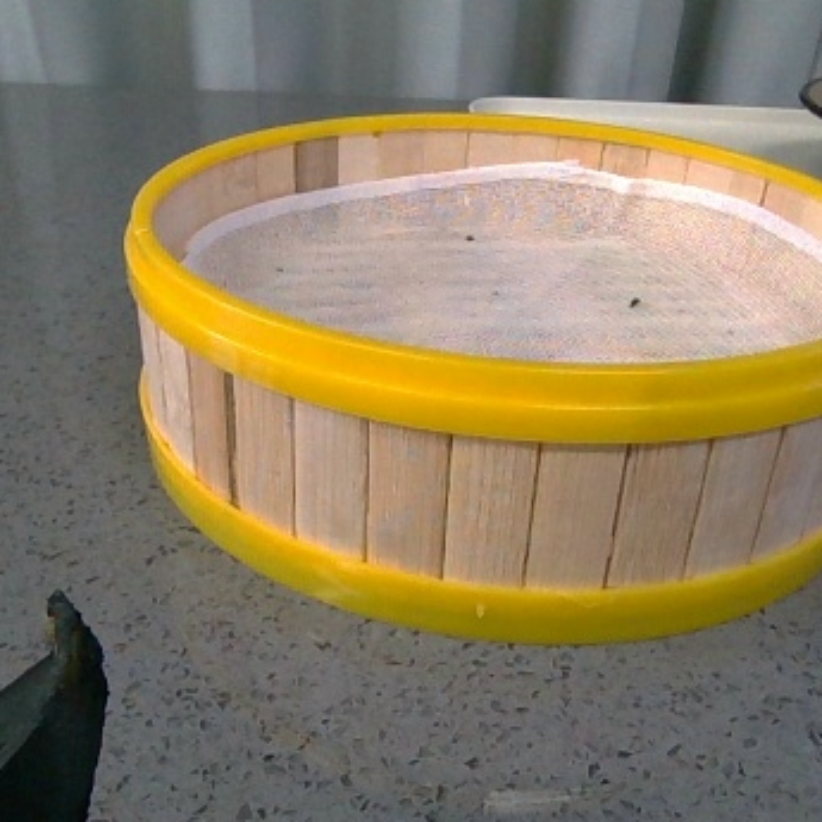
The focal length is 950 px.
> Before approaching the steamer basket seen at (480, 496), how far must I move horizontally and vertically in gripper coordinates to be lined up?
Shift 0.6 centimetres right and 3.2 centimetres down.
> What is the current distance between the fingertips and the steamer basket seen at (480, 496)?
Something like 9.4 centimetres.
